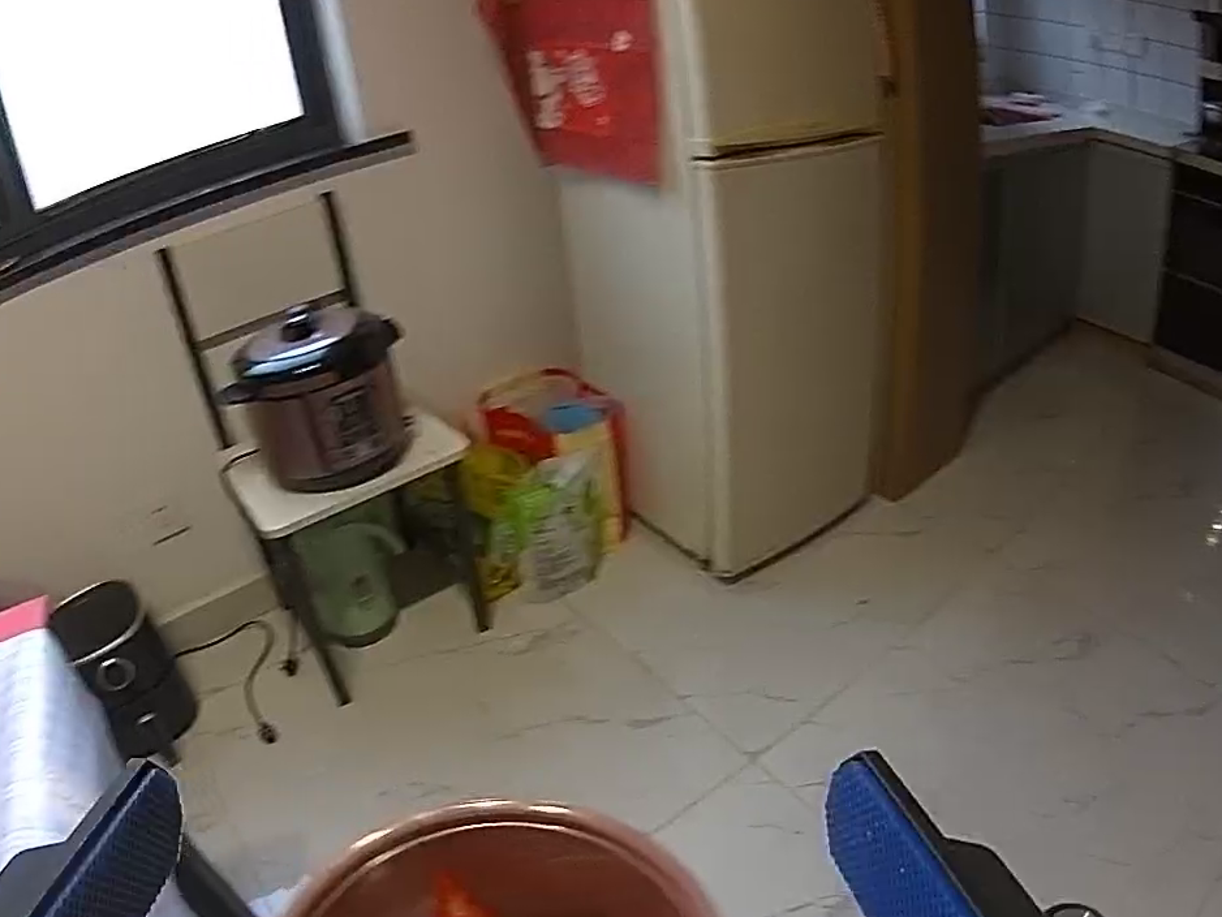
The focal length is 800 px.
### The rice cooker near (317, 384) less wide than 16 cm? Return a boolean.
False

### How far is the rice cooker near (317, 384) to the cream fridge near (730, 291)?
68 cm.

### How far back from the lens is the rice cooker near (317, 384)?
119 cm.

